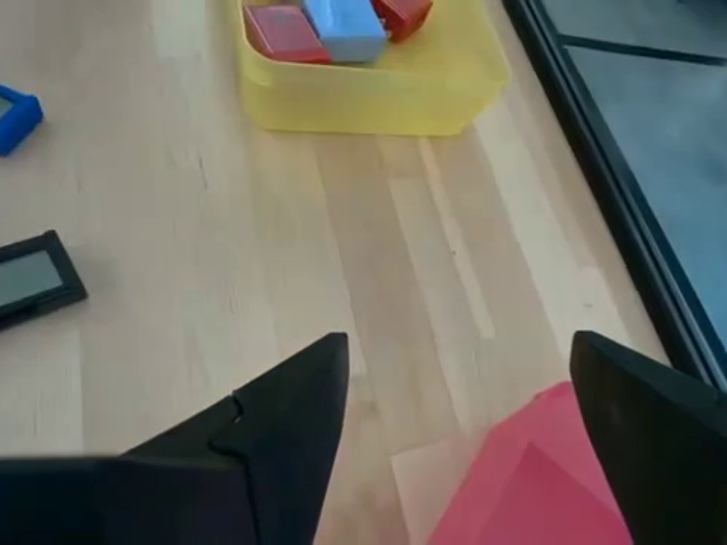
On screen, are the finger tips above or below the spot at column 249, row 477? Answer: The finger tips appear above the spot at column 249, row 477 in the image.
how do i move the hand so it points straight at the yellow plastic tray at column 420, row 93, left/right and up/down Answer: I'd say 0.4 in to the left and 2.0 in up.
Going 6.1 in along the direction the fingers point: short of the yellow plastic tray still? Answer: yes
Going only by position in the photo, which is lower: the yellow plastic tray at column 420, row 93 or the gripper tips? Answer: The gripper tips are lower in the photo.
